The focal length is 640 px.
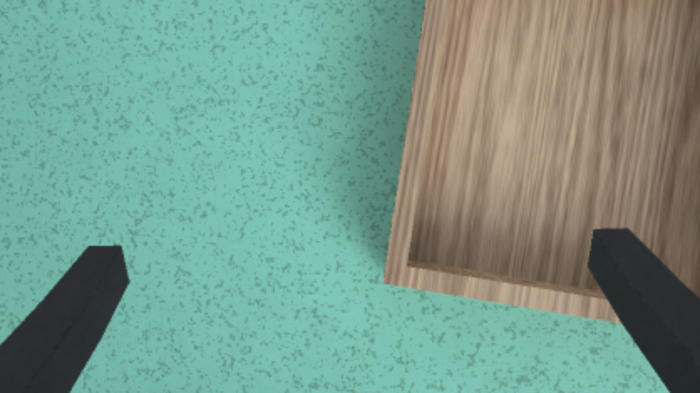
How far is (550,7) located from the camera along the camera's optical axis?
248 mm

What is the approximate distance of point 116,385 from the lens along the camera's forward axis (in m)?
0.269

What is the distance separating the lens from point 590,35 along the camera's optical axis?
0.248 m

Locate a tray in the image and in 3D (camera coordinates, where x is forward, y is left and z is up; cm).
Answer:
(585, 116), at (24.9, -9.1, 3.1)

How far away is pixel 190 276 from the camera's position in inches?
10.44

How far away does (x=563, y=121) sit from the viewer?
0.819 feet

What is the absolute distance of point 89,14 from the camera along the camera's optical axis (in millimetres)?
264

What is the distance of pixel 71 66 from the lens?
0.870ft

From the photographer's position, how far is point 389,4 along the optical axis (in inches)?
10.05
